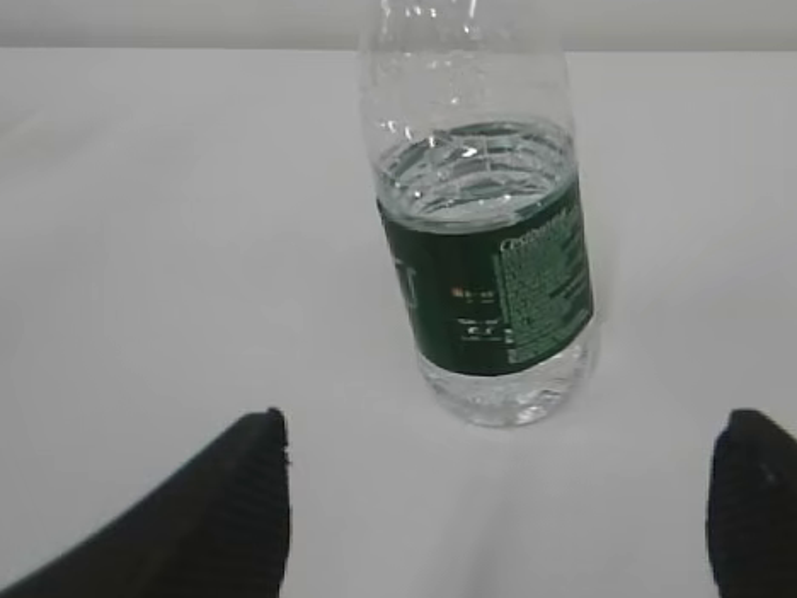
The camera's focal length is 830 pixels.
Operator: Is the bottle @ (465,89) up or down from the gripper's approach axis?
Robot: Up.
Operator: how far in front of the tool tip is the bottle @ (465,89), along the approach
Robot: 4.7 in.
